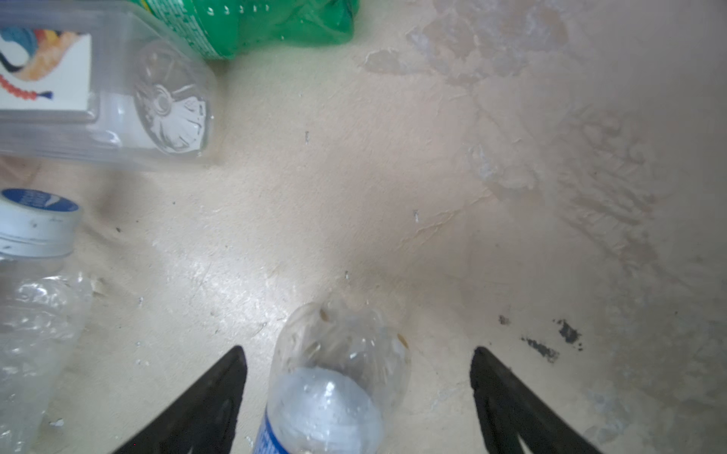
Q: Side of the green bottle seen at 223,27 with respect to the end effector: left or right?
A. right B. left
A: B.
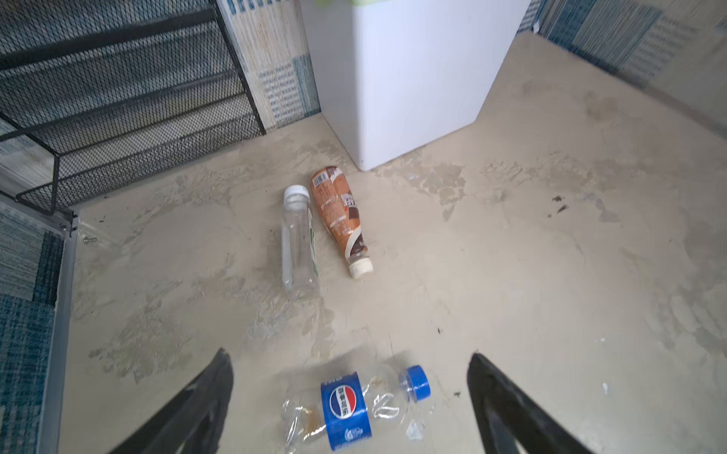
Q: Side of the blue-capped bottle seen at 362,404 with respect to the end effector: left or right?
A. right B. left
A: A.
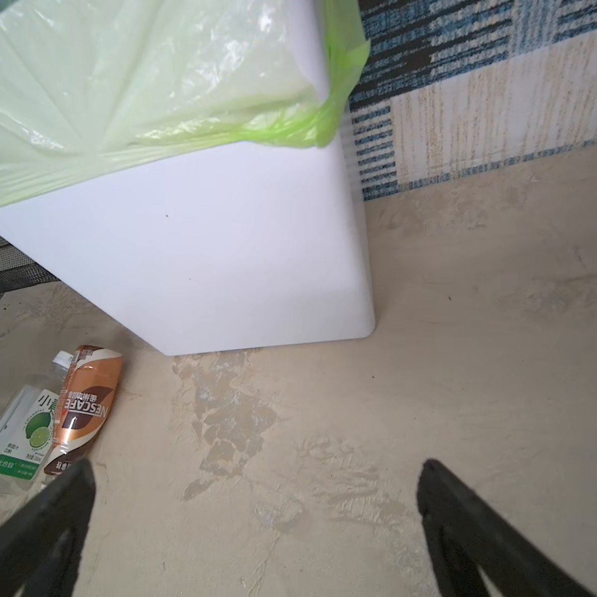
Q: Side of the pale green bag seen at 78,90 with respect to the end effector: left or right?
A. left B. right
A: A.
